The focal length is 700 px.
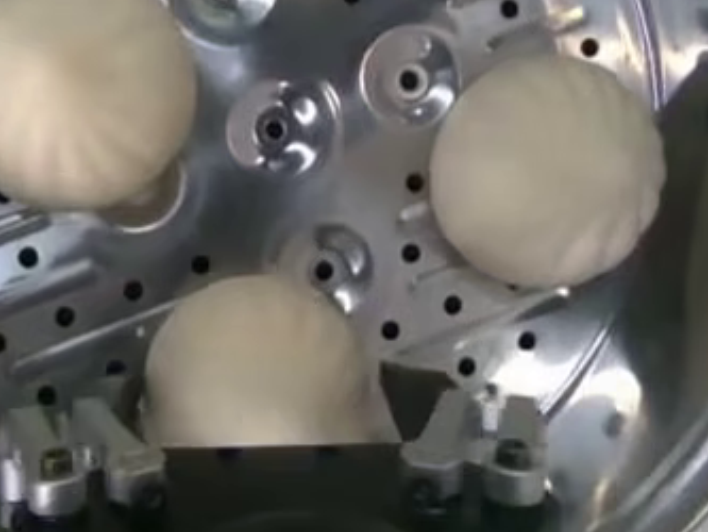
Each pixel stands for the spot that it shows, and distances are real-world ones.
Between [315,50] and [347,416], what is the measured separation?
124 mm

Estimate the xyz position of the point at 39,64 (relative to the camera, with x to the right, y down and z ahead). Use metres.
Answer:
(-0.083, -0.053, 0.172)

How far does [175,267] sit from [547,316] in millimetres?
131

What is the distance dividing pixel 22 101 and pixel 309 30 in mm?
101

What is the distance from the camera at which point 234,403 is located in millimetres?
233

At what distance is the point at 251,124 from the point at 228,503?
0.130 metres

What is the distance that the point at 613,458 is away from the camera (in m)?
0.219

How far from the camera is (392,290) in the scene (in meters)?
0.249

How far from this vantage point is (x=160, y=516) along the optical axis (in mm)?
142

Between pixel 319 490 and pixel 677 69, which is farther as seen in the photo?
pixel 677 69

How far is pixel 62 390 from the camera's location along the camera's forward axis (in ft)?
0.744

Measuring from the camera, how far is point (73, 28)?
0.176m

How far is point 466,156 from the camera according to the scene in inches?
9.04

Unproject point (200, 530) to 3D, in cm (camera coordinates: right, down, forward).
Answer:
(-3.0, 5.2, 13.7)

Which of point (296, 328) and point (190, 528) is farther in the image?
point (296, 328)

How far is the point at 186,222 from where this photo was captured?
0.758 feet

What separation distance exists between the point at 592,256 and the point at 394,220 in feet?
0.206

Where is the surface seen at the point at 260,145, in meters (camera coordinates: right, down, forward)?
(-0.032, -0.041, 0.234)

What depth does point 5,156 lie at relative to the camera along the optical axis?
0.179 meters

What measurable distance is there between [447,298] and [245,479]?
0.122 metres
